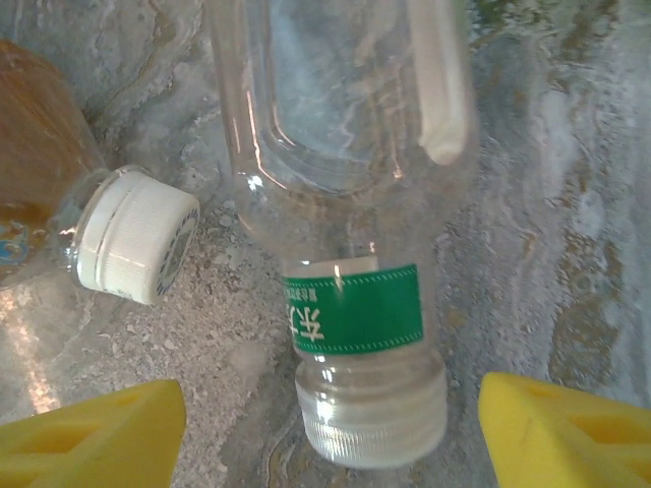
Operator: which one is more distant the green-label bottle at (x=351, y=306) or the point at (x=442, y=290)
Robot: point at (x=442, y=290)
Operator: Which is farther away in this picture, the point at (x=34, y=340) or the point at (x=132, y=248)?
Robot: point at (x=34, y=340)
Operator: the point at (x=188, y=96) further than 8 cm from cam
(Y/N)
Robot: Y
Operator: In this picture, how far from the camera is the point at (x=552, y=332) in cm? Just the number.
Robot: 14.8
